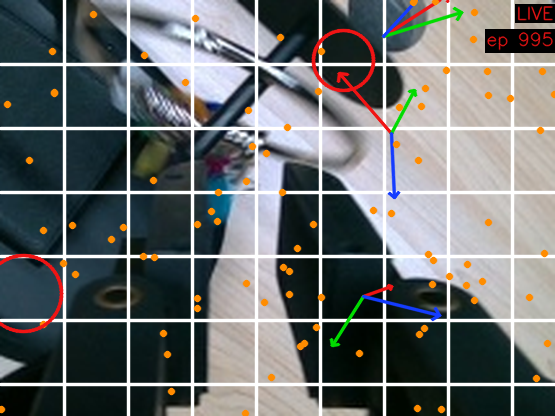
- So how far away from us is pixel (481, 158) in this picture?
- around 35.2 centimeters
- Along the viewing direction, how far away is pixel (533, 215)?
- around 35.8 centimeters
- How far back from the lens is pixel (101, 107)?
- around 27.3 centimeters
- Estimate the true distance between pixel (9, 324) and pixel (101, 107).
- around 11.9 centimeters
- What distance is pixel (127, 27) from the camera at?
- around 30.1 centimeters
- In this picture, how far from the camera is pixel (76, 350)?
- around 6.1 centimeters
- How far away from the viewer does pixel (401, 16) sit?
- around 34.3 centimeters
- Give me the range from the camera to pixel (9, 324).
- around 26.9 centimeters
